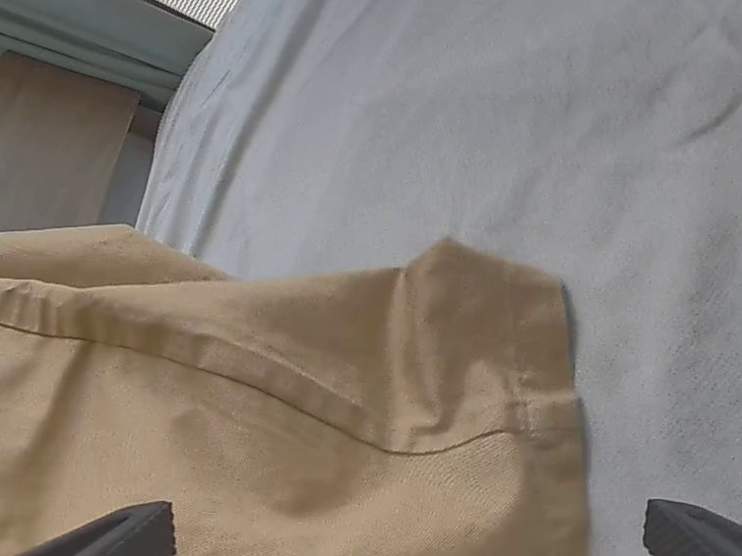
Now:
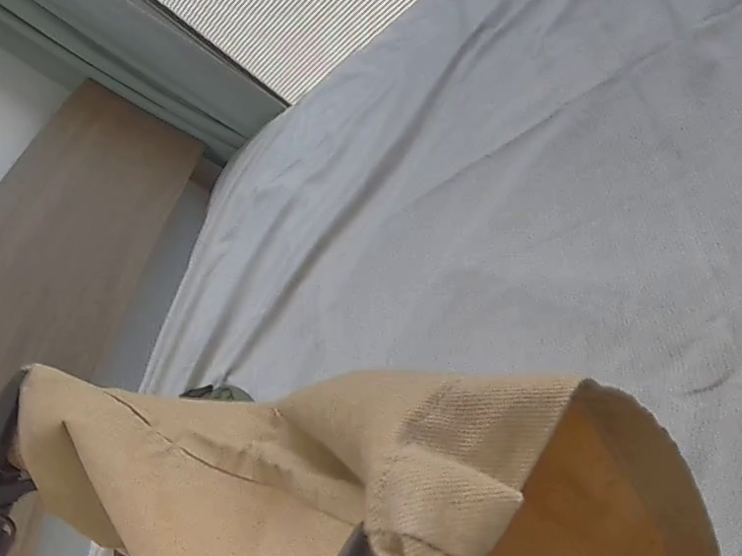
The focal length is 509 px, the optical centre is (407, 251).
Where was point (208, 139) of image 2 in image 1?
[142, 86]
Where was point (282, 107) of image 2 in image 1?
[211, 34]
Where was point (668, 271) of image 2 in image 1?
[624, 2]
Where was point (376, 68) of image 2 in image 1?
out of view
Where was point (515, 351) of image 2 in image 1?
[445, 166]
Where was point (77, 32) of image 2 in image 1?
out of view
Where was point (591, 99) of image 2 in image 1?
out of view
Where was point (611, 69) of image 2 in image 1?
out of view
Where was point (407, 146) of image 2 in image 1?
[319, 9]
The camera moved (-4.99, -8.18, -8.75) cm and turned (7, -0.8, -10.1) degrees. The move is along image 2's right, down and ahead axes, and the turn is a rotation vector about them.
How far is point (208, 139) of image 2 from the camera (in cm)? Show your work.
Same point in image 1: (142, 86)
Lens distortion: too large to triangulate
Depth ~ 137.5 cm
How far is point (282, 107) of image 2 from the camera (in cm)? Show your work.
Same point in image 1: (211, 34)
Lens distortion: too large to triangulate
Depth ~ 133.6 cm
